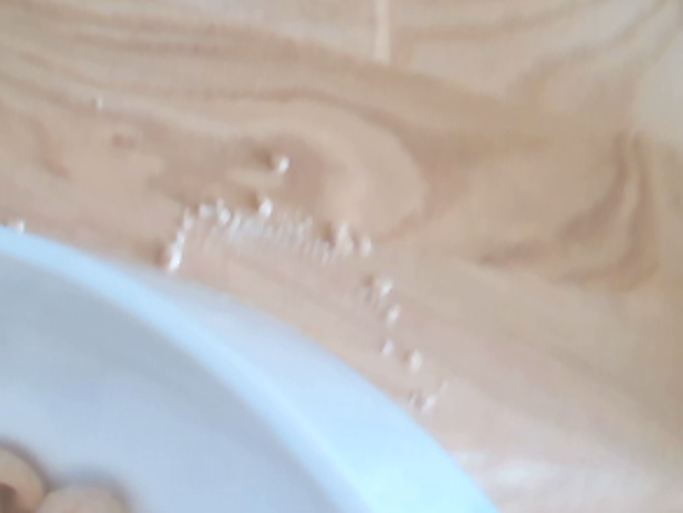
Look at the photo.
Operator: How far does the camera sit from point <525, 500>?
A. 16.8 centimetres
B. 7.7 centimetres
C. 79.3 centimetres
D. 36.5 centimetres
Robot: D
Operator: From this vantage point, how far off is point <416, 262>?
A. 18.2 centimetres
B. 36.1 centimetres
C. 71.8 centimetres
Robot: B
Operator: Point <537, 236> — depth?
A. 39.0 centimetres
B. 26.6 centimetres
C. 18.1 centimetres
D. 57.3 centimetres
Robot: A
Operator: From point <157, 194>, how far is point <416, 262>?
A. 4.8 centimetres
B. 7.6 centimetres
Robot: B
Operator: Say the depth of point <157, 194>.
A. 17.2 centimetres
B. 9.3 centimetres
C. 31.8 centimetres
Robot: C
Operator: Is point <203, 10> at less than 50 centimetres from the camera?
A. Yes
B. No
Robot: A
